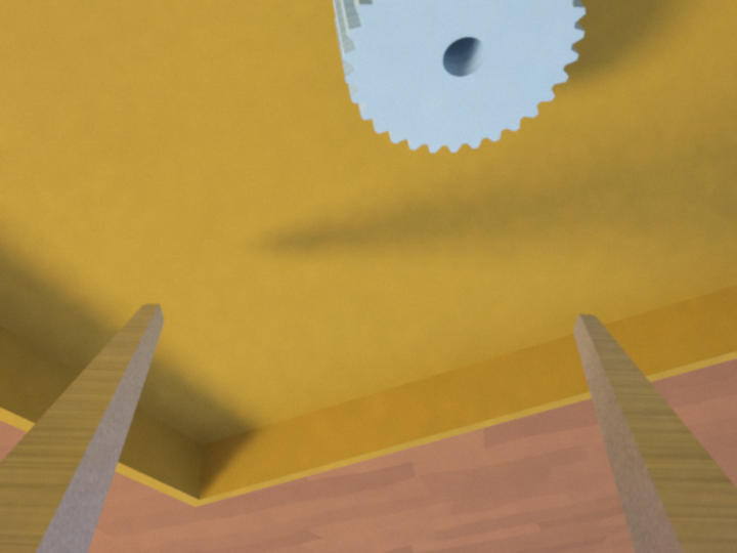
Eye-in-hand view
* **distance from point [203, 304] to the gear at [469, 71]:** 9.2 cm
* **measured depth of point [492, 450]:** 26.1 cm
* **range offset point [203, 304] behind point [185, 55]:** 5.2 cm
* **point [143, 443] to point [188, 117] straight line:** 11.6 cm
